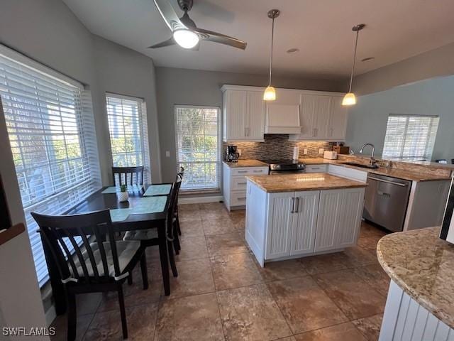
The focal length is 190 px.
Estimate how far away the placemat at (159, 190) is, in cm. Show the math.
Edge pixels: (145, 190), (171, 189)
True size ≈ 33.8 cm
Size in pixels = √((171 - 145)² + (190 - 189)²) = 26 px
Distance from the camera = focal length × true size / size in pixels = 190 × 33.8 / 26 = 247.0 cm
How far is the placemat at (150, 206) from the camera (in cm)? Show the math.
Edge pixels: (129, 206), (166, 204)
True size ≈ 36.9 cm
Size in pixels = √((166 - 129)² + (206 - 204)²) = 37 px
Distance from the camera = focal length × true size / size in pixels = 190 × 36.9 / 37 = 189.5 cm
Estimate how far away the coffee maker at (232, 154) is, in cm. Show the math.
Edge pixels: (232, 144), (232, 162)
True size ≈ 35.5 cm
Size in pixels = 162 - 144 = 18 px
Distance from the camera = focal length × true size / size in pixels = 190 × 35.5 / 18 = 374.7 cm
